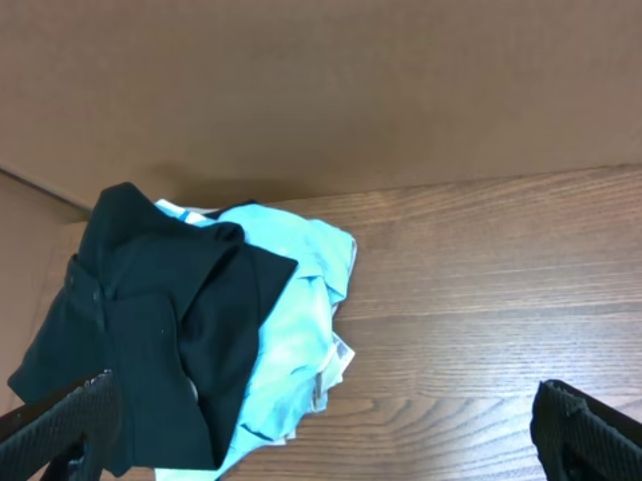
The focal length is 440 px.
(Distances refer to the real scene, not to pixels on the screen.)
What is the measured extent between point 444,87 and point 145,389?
33.8 cm

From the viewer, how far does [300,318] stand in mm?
377

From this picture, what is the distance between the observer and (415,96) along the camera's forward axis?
38.2 cm

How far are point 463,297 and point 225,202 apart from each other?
331 millimetres

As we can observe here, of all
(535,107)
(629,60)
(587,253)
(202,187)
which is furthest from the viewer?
(202,187)

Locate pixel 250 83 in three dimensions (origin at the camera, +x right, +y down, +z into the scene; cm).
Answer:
(-5.9, -13.2, 36.5)

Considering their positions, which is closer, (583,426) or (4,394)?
(583,426)

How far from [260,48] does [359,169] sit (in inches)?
8.25

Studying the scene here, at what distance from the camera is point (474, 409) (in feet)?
1.442

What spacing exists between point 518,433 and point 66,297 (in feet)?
1.417

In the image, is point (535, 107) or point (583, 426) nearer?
point (583, 426)

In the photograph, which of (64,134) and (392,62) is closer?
(392,62)

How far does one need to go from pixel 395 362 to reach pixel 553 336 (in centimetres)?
16.8

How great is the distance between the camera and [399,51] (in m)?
0.330

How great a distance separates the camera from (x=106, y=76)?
1.168 feet

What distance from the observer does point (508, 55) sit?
0.333 metres

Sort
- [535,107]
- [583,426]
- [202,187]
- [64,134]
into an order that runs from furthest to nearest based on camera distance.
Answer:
[202,187] → [64,134] → [535,107] → [583,426]

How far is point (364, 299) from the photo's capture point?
0.513 metres

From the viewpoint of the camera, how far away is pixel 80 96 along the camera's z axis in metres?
0.380

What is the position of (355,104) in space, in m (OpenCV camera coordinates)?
(0.031, -0.123, 0.392)

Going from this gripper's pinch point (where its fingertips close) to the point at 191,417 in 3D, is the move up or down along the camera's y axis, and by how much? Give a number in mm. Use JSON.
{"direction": "down", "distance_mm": 93}

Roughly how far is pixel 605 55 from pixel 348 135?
0.740 feet

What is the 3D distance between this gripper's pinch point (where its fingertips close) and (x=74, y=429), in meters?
0.049

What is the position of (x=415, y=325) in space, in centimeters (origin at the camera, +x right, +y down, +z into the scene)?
(10.6, 9.6, 48.8)

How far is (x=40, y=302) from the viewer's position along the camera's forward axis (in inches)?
24.29

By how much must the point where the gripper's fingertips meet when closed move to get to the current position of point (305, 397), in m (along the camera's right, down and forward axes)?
(-0.014, 0.105, 0.287)

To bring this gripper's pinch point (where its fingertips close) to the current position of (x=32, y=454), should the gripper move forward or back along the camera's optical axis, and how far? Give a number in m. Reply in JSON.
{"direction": "back", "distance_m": 0.025}
